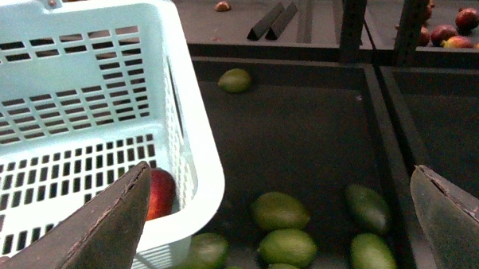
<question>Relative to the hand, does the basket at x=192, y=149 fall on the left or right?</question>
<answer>left</answer>
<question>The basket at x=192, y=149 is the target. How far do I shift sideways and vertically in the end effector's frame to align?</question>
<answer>left by 56 millimetres, then down by 80 millimetres</answer>
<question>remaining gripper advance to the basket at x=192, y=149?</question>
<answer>115 millimetres</answer>
